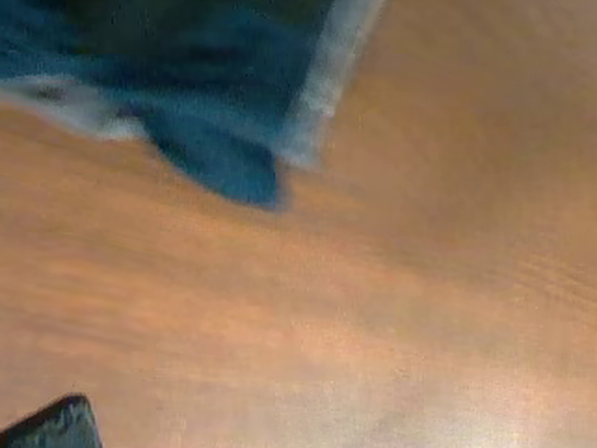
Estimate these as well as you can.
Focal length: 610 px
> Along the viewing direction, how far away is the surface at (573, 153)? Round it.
~47 centimeters
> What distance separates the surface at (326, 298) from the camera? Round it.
~41 centimeters
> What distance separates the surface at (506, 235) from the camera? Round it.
~45 centimeters
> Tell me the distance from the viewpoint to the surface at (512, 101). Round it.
~45 centimeters
